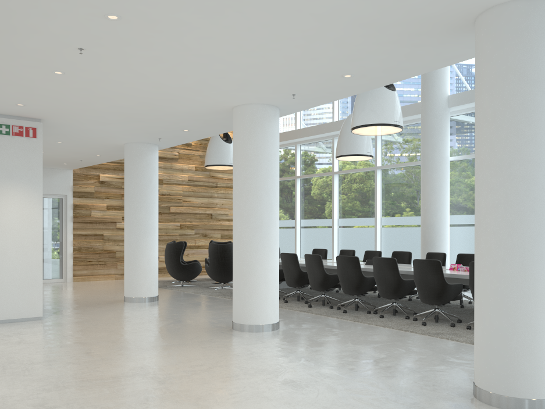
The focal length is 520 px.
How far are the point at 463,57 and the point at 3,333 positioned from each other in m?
6.56

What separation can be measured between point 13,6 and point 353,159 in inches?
355

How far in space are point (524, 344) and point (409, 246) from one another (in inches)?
389

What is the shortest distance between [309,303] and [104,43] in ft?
19.0

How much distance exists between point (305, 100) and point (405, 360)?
11.6 feet

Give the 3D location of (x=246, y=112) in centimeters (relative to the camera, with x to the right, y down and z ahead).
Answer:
(-35, -124, 709)

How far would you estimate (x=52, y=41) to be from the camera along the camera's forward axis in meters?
4.85

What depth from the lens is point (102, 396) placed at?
13.6 feet

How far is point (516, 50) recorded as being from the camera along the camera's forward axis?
3.96 meters

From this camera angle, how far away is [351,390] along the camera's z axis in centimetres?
431

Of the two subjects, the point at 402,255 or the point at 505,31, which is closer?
the point at 505,31

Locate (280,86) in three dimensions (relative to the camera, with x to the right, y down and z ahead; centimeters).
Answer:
(9, -141, 627)

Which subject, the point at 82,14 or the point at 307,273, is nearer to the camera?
the point at 82,14

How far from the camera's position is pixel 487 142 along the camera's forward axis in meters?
4.08

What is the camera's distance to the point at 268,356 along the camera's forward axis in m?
5.53

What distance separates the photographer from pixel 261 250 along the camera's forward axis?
6978 millimetres

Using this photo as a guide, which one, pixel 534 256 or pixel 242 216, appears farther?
pixel 242 216

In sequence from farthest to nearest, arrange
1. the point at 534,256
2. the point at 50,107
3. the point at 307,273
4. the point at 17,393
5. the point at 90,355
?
the point at 307,273, the point at 50,107, the point at 90,355, the point at 17,393, the point at 534,256

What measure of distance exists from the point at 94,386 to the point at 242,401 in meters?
1.37

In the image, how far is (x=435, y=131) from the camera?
12095mm

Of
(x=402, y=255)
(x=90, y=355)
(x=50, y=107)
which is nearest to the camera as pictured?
(x=90, y=355)

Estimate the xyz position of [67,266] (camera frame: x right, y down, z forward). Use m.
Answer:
(-5.62, 1.69, 14.08)

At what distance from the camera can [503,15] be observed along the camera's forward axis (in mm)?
4032
